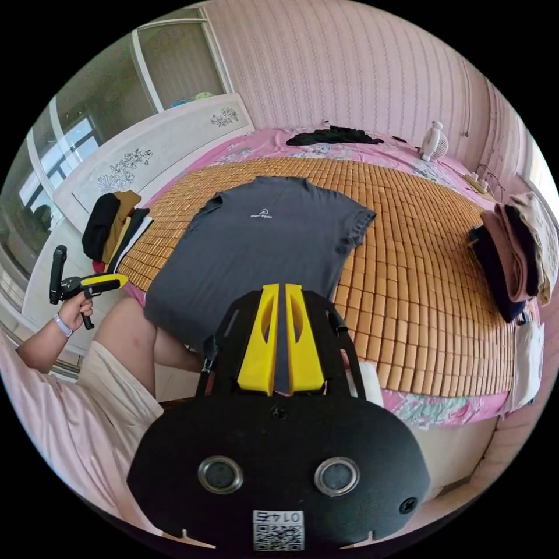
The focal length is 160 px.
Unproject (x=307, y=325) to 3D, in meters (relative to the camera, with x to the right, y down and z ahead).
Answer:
(0.015, 0.021, 0.083)

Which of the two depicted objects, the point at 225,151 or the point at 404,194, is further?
the point at 225,151

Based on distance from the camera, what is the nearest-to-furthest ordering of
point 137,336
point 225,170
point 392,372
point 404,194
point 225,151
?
point 392,372 < point 137,336 < point 404,194 < point 225,170 < point 225,151

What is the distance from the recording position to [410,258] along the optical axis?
1.012ft

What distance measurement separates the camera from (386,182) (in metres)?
0.49

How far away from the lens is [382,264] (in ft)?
1.04

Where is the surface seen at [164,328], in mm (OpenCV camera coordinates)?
(-317, 120, 372)

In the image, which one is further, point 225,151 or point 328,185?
point 225,151

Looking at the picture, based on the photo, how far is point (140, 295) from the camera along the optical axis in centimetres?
41.2

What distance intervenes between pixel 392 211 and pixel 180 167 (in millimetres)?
1382

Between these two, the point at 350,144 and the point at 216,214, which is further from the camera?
the point at 350,144

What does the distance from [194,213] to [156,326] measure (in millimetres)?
437

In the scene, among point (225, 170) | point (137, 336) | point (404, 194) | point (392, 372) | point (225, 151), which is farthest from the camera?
point (225, 151)

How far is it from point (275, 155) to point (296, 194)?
520 millimetres

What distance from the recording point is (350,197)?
461mm

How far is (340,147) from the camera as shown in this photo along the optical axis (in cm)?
74.8

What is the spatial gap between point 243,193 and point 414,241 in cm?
58.0

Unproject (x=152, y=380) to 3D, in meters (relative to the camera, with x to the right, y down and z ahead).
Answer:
(-0.340, 0.256, 0.311)

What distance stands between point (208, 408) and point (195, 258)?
0.44 meters

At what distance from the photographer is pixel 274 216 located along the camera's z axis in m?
0.45

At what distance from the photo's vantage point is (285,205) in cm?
46.8

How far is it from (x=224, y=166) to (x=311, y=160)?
0.53m

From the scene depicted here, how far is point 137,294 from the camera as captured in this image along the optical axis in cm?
42.0
